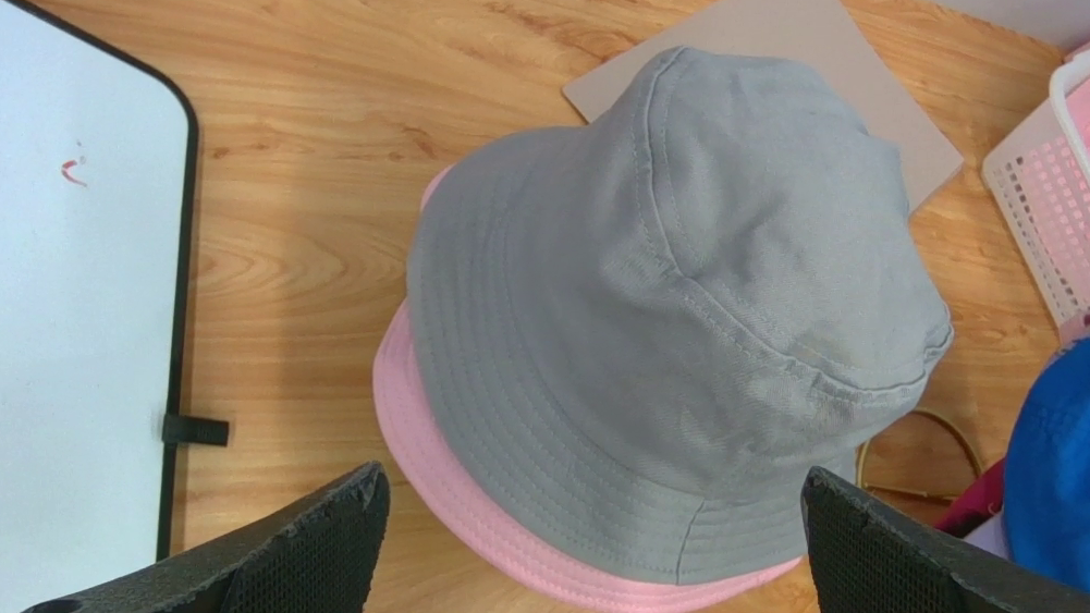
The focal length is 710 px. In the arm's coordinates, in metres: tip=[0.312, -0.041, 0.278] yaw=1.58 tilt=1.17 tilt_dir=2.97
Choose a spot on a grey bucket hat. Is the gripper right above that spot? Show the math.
Grey bucket hat: at (675, 319)
Going straight down, the gripper lands at: (400, 539)
Offset right in the picture: about 0.046 m
Offset up in the picture: about 0.059 m
Picture right, in the arm's axes = (cos(yaw), sin(yaw)) = (cos(1.58), sin(1.58)) = (-0.009, 1.000)
Picture up, in the arm's axes = (-sin(yaw), cos(yaw)) = (-1.000, -0.009)
Move = offset right * picture right + offset up * picture up = 0.046 * (-0.009, 1.000) + 0.059 * (-1.000, -0.009) = (-0.059, 0.045) m
New position = tip + move = (0.312, -0.041) + (-0.059, 0.045) = (0.253, 0.004) m
Distance to move = sqrt((-0.059)^2 + 0.045^2) = 0.074 m
Lined up (within 0.02 m)? 0.074 >= 0.02, so no
